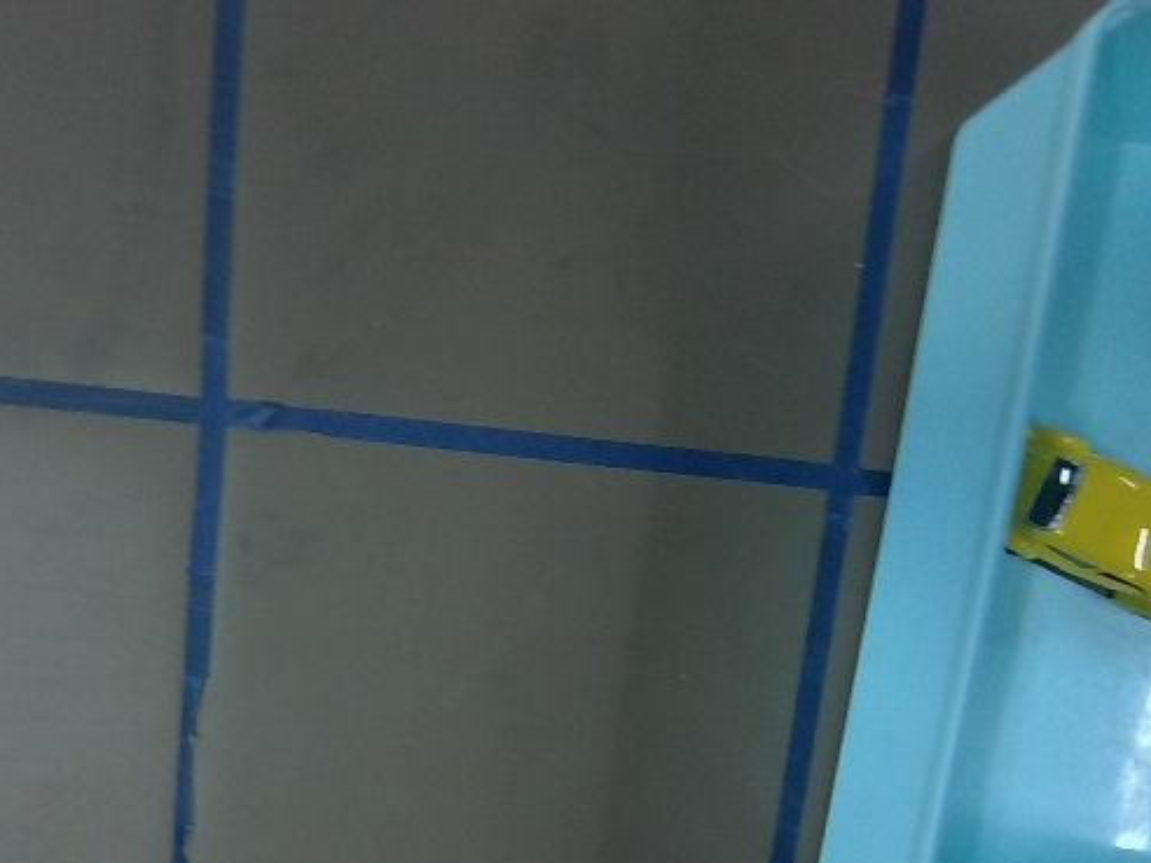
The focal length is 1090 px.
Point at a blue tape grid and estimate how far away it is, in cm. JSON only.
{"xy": [211, 410], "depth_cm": 40.2}
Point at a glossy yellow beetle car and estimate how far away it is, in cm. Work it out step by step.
Location: (1147, 543)
Edges: (1090, 587), (1144, 475)
Apparent size = √((1144 - 1090)² + (587 - 475)²) = 124 px
Real size ≈ 4.3 cm
Depth = focal length × real size / apparent size = 1090 × 4.3 / 124 = 37.8 cm
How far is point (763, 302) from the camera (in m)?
0.40
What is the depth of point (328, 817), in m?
0.43
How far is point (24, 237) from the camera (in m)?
0.39
